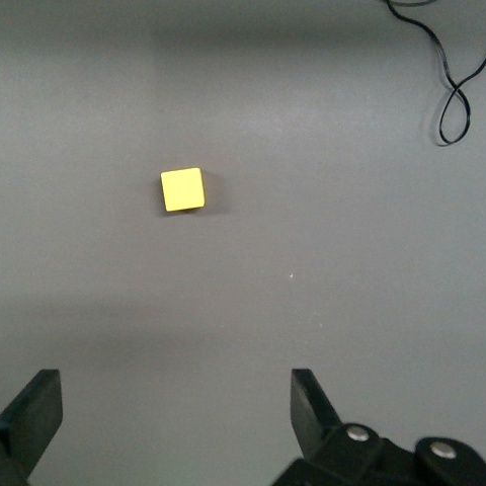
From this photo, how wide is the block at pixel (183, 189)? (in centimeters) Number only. 5.2
